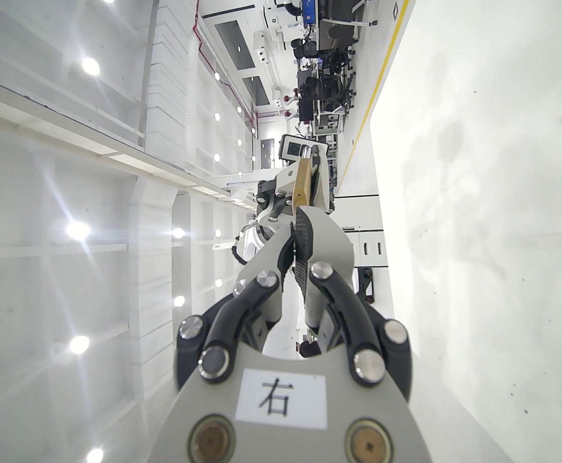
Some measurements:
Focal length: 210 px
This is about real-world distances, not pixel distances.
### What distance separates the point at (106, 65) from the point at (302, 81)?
3.57 meters

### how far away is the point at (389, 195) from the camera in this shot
0.50 meters

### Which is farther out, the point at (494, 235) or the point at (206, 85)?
the point at (206, 85)

